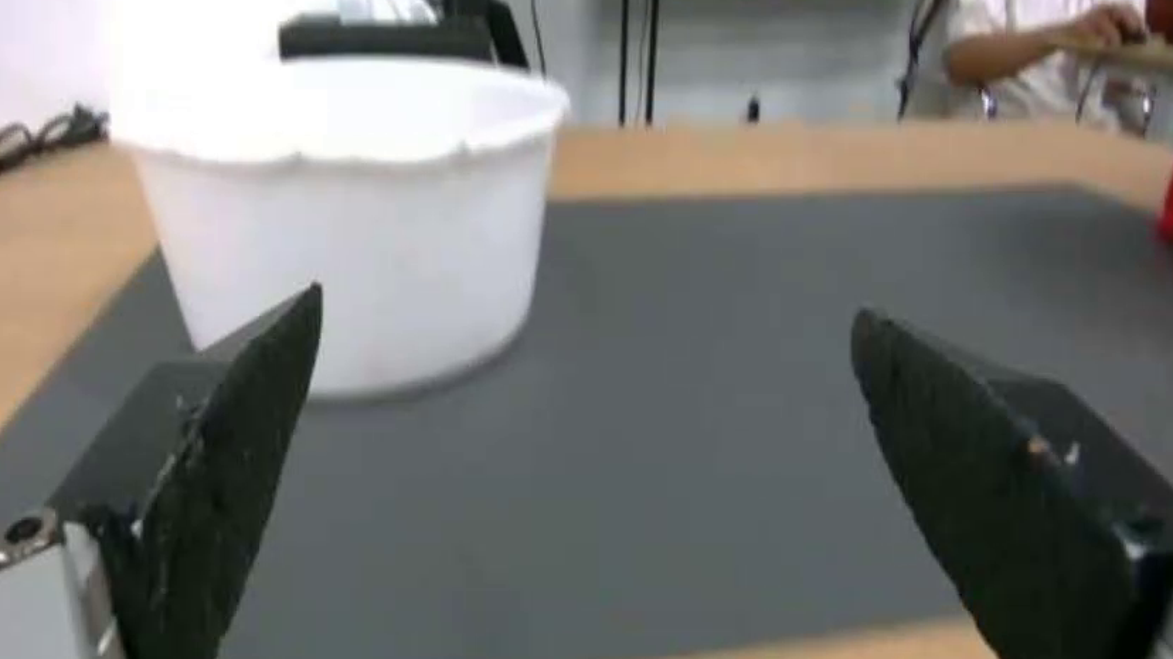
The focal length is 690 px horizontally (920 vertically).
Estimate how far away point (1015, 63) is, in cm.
173.9
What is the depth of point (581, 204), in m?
0.574
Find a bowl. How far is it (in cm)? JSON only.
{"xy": [347, 216], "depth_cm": 28.9}
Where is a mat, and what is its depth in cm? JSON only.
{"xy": [700, 411], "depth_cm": 33.4}
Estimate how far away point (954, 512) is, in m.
0.099
